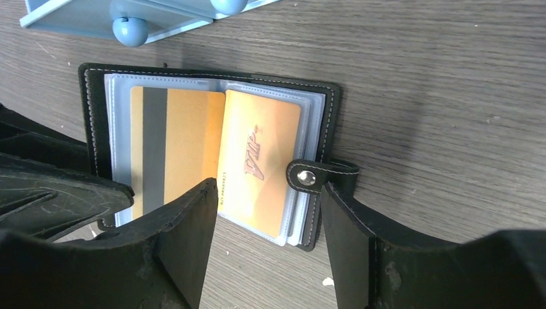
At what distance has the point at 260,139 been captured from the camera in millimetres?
168

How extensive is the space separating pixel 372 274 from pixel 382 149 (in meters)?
0.089

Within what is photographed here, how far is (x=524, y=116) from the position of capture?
0.384 ft

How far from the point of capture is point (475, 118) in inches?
4.94

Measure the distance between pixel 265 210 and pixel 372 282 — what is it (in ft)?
0.361

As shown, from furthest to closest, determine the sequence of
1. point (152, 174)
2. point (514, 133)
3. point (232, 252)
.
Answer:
1. point (232, 252)
2. point (152, 174)
3. point (514, 133)

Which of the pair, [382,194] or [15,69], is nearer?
[382,194]

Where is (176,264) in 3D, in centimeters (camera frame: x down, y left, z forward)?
(3.4, 3.1, 8.7)

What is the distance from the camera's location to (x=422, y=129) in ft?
0.449

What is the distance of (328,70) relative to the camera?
0.153 m

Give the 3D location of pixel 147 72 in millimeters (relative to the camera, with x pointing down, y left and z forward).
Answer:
(-47, 72, 155)

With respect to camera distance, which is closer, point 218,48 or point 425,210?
point 425,210

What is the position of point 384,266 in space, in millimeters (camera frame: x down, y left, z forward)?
(26, -26, 65)

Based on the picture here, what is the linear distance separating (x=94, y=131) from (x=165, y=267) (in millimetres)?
111

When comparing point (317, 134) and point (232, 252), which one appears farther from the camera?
point (232, 252)

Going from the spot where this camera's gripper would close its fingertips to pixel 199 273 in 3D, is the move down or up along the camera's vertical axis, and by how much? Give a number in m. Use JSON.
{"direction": "down", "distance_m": 0.031}

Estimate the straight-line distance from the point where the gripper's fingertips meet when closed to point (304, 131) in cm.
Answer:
3.7

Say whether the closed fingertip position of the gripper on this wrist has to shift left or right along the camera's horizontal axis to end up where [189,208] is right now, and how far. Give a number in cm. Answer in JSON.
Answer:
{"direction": "left", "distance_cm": 2.8}

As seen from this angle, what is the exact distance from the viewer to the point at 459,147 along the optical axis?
0.131 metres

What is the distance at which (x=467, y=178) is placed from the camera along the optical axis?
13.2cm

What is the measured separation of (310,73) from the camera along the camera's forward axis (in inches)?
6.23

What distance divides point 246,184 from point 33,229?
117 millimetres

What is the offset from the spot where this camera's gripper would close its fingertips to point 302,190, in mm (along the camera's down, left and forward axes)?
(3, -19, 7)

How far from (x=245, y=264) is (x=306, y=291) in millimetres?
50

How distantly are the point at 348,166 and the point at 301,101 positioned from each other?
4.5cm

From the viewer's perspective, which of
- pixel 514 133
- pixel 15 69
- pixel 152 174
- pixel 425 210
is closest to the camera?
pixel 514 133

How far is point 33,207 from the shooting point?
0.463 feet
